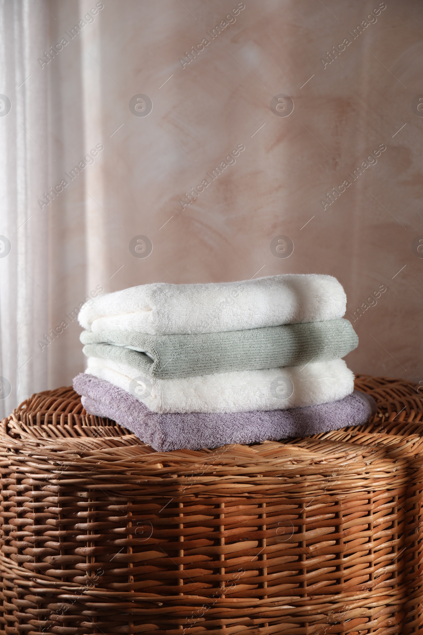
Q1. distance camera the stack of folded towel seen at 220,360
Report lengths in millimeters.
A1. 882 mm

Q2. Give the depth of the purple towel seen at 218,423 relative to the camera. Report lengths in millimeters.
A2. 861 mm

Q3. Find the distance between the purple towel seen at 218,423 and the sage green towel seen at 223,348. Report lengths in millimeters.
A3. 90 mm

